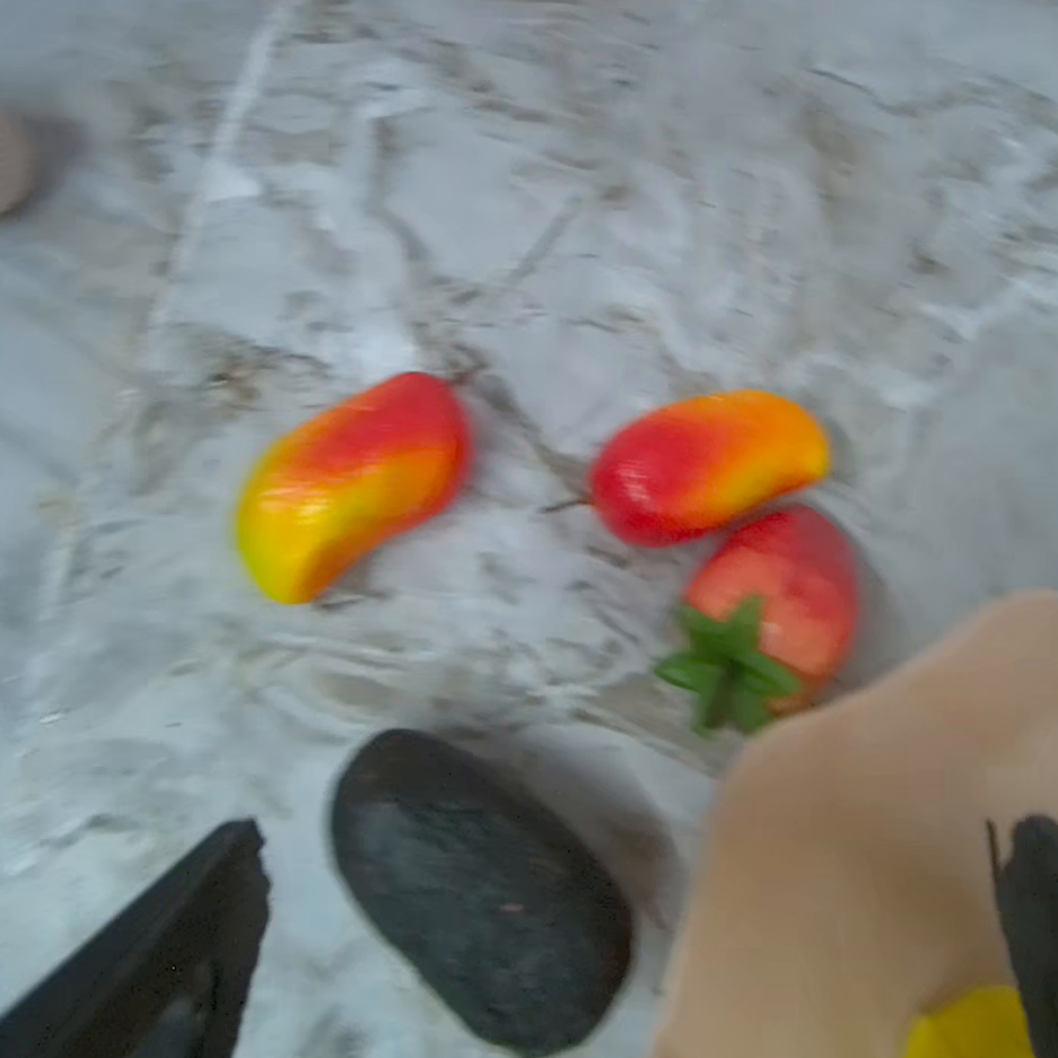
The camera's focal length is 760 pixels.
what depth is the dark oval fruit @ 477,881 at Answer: That's 19.8 cm.
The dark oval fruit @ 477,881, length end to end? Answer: Around 9.0 cm long.
